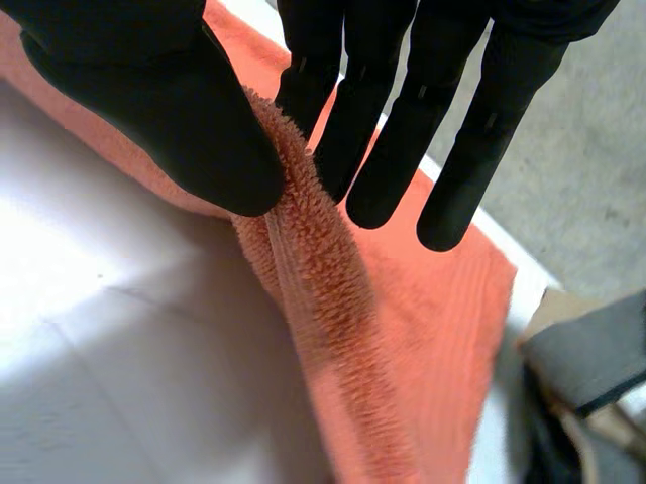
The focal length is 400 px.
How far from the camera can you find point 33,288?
14.1 centimetres

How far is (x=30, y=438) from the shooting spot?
0.114m

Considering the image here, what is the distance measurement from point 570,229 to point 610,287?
0.091 m

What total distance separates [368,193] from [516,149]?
19.20 inches

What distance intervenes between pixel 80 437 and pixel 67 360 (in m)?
0.026

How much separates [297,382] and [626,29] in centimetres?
53.9

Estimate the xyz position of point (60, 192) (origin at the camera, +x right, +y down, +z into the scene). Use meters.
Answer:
(-0.115, -0.021, 0.175)

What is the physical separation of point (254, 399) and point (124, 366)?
0.170 ft

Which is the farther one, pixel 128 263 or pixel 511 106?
pixel 128 263

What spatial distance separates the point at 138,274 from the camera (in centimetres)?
17.0

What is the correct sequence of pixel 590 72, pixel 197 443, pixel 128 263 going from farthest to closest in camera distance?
pixel 590 72 → pixel 128 263 → pixel 197 443

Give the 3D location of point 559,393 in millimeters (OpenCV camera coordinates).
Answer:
(127, 82, 208)

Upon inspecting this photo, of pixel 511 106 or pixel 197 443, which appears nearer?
pixel 511 106

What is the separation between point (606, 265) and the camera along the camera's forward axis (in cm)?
51.3

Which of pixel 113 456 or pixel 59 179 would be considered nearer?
pixel 113 456

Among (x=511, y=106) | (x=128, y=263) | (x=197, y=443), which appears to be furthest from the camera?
(x=128, y=263)

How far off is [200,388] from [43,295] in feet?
0.216

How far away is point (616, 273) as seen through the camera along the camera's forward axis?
510 millimetres

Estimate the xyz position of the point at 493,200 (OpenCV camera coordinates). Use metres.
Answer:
(0.247, -0.055, 0.565)

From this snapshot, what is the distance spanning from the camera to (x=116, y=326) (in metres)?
0.150

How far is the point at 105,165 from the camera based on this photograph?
19.9 cm

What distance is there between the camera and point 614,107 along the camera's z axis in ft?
1.537

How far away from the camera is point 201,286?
18.5 cm
